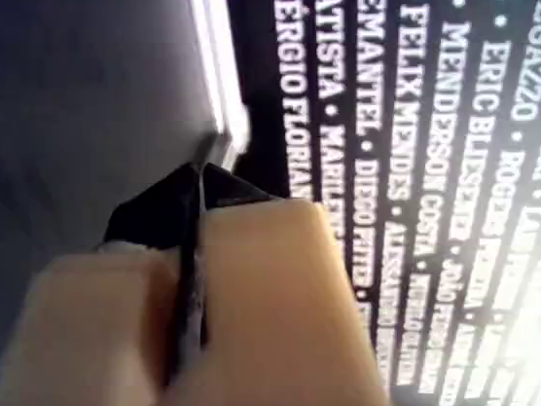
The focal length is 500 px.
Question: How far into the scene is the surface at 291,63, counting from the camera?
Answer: 60.1 centimeters

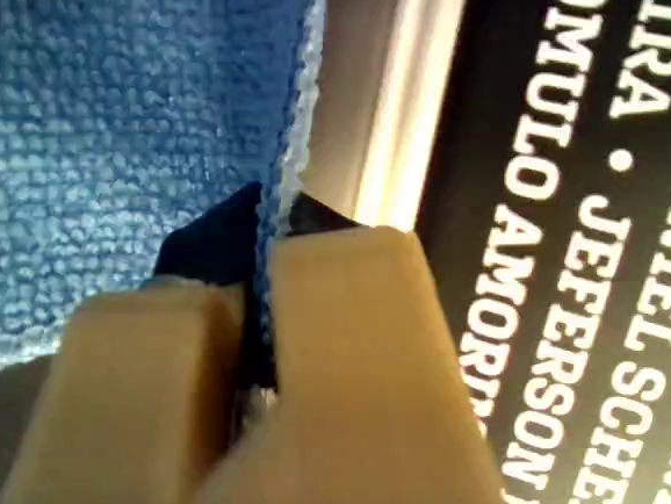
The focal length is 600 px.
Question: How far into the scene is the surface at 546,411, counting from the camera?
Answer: 36.6 centimeters

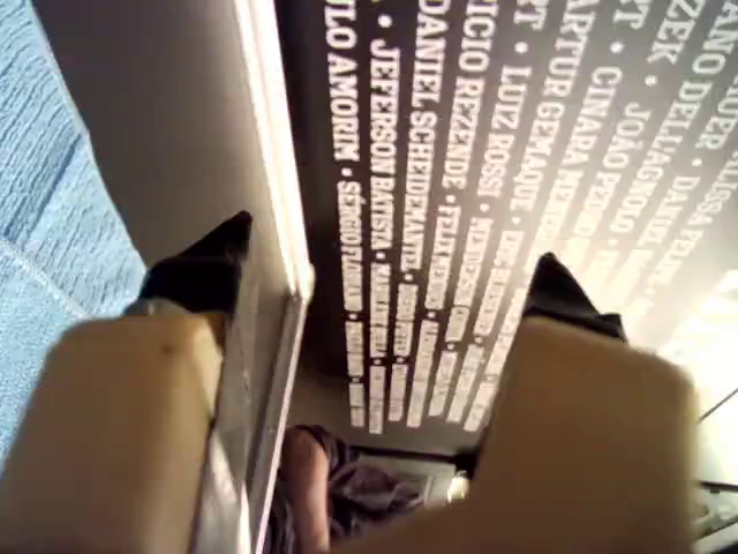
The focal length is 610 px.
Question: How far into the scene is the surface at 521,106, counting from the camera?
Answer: 63.7 centimeters

